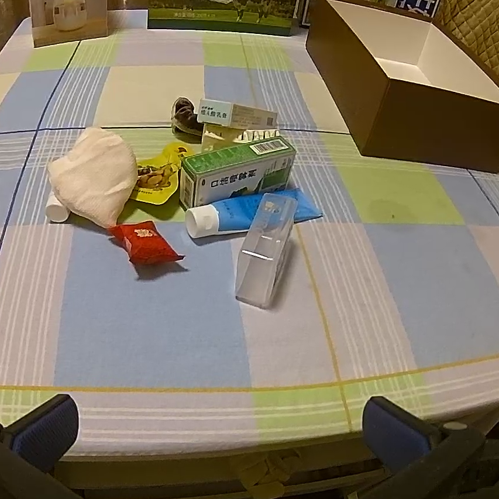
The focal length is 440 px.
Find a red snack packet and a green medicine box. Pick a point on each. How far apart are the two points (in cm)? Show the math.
Red snack packet: pixel (148, 242), depth ≈ 35.8 cm
Green medicine box: pixel (238, 169), depth ≈ 39.3 cm
Difference across the image ≈ 10.5 cm
Depth difference = 39.3 - 35.8 = 3.5 cm
Distance = √(difference across the image² + depth difference²) = √(10.5² + 3.5²) = 11.1 cm
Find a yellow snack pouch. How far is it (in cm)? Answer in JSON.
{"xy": [157, 177], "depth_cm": 41.6}
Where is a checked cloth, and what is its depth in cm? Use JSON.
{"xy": [173, 333], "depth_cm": 34.1}
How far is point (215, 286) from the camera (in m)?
0.373
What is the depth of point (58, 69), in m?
0.580
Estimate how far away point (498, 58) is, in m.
0.821
